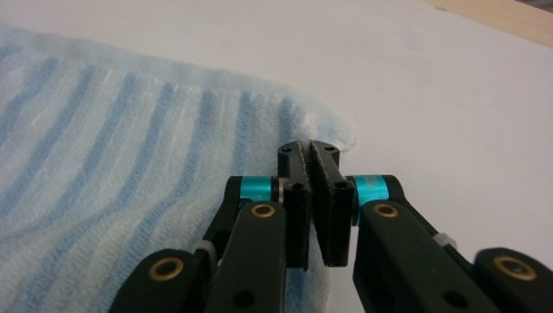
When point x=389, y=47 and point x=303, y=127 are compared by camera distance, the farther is point x=389, y=47.
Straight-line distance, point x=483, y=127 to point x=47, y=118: 20 centimetres.
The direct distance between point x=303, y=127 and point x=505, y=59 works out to 14 centimetres.
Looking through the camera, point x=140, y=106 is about 13 centimetres away.
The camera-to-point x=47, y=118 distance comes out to 12 centimetres.
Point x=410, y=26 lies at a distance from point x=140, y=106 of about 15 centimetres.
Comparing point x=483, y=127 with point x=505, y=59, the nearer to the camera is point x=483, y=127.
